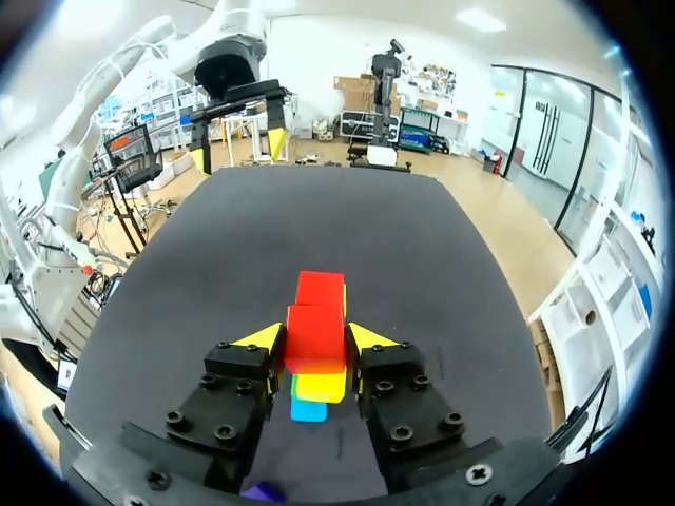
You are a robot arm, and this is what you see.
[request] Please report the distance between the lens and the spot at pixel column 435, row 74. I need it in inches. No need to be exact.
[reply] 113 inches, roughly.
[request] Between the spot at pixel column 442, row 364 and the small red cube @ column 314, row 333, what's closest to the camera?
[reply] Closer: the small red cube @ column 314, row 333
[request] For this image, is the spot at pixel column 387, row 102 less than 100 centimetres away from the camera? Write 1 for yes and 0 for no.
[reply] 0
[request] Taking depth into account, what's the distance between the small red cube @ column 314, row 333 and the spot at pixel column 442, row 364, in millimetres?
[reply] Approximately 196 millimetres.
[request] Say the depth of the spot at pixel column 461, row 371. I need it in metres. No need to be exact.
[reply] 0.19 metres.
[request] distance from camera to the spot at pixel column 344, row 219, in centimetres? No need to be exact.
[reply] Looks like 41 centimetres.
